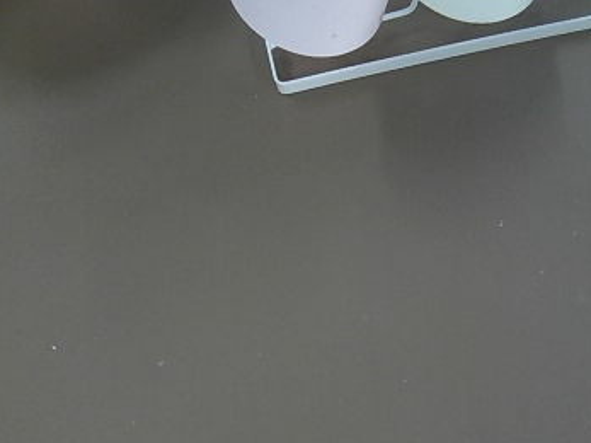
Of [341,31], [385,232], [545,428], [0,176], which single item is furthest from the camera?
[0,176]

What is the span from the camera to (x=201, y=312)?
0.431 meters

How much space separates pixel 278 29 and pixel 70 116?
0.540 ft

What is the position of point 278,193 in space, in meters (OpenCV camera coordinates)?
(-0.009, -0.015, 0.442)

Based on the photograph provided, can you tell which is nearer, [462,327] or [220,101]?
[462,327]

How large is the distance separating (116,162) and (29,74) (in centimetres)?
7.5

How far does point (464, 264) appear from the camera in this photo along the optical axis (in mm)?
422

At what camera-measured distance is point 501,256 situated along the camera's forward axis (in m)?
0.421

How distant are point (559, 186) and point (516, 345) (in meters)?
0.091

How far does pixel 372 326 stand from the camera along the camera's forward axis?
1.378ft

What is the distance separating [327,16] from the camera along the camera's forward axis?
13.45 inches

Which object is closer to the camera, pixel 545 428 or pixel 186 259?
pixel 545 428

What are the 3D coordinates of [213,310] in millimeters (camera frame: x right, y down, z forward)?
(-44, 48, 430)

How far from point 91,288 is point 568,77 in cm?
28.9

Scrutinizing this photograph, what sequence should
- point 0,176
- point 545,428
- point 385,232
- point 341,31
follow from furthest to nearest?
point 0,176 > point 385,232 > point 545,428 > point 341,31

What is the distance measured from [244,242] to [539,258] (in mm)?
160

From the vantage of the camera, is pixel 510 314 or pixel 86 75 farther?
pixel 86 75

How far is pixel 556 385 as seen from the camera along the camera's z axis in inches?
15.86

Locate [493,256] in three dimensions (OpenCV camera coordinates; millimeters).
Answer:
(107, 19, 421)

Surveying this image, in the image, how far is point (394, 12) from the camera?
451 millimetres

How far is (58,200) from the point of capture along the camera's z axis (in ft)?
1.487

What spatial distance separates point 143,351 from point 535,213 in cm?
22.4

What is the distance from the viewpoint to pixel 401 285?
42.3 cm
